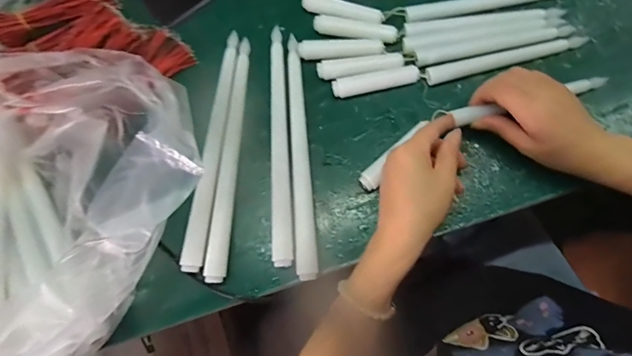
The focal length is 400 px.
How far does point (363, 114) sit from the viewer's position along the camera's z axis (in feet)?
1.362

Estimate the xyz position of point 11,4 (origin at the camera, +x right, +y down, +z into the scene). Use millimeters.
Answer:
(-340, -197, 477)

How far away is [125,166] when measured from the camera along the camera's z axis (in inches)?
12.57

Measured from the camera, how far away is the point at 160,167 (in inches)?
12.93

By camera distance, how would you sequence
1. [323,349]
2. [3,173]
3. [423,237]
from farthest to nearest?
[3,173] → [323,349] → [423,237]

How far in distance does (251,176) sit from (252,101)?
0.081 metres

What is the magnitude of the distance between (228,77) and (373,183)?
0.624 feet

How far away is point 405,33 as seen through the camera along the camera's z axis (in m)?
0.418

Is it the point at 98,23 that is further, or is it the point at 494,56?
the point at 98,23

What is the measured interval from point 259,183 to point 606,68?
381 millimetres

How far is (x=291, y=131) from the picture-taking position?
412 mm

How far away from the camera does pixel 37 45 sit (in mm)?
448

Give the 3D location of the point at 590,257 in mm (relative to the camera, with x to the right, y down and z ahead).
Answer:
(639, 185, 877)

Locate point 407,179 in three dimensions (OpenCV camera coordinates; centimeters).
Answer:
(7.9, 0.1, 33.2)

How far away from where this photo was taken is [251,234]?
40.4cm

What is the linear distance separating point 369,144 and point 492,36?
177 mm

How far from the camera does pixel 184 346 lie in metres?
0.784

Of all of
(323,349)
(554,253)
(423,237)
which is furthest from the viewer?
(554,253)

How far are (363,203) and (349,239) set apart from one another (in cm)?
3.7

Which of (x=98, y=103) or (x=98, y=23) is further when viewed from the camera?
(x=98, y=23)

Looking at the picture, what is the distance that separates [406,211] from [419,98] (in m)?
0.137

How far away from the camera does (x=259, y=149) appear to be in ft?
1.377

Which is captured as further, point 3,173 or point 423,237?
point 3,173
